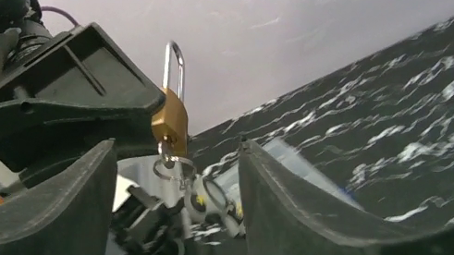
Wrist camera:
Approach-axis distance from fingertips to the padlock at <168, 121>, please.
0.040 metres
